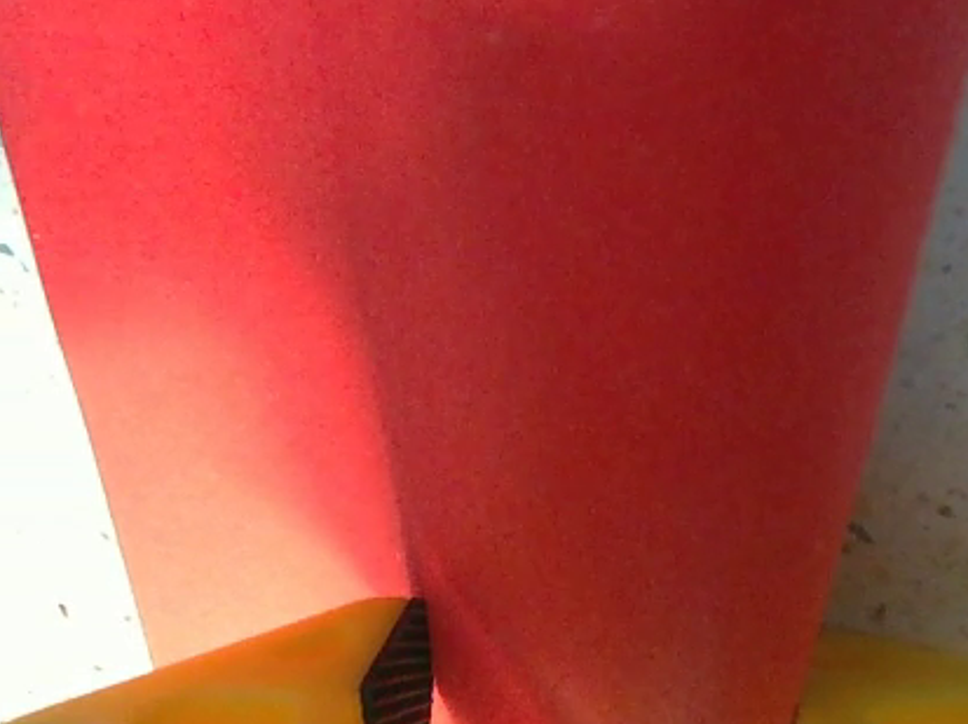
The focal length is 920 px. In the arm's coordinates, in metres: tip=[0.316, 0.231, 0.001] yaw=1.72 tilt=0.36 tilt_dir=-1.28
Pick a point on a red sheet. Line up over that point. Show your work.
Red sheet: pixel (474, 92)
Where the gripper would land: (577, 640)
Gap right in the picture ≈ -0.007 m
Gap up in the picture ≈ 0.056 m
Picture right, in the arm's axes = (cos(yaw), sin(yaw)) = (cos(1.72), sin(1.72)) = (-0.149, 0.989)
Picture up, in the arm's axes = (-sin(yaw), cos(yaw)) = (-0.989, -0.149)
Move = gap right × picture right + gap up × picture up = -0.007 × (-0.149, 0.989) + 0.056 × (-0.989, -0.149) = (-0.054, -0.015) m
Target = tip + move = (0.316, 0.231) + (-0.054, -0.015) = (0.262, 0.216) m
Length of the move = √((-0.054)² + (-0.015)²) = 0.056 m
Lined up before moving (within 0.02 m)? 0.056 ≥ 0.02, so no
